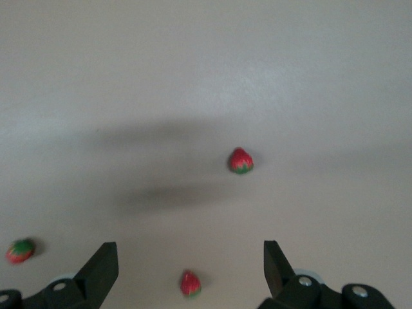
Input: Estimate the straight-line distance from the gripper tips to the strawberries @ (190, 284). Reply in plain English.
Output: Measured from the fingertips, the strawberries @ (190, 284) is 10.2 in away.
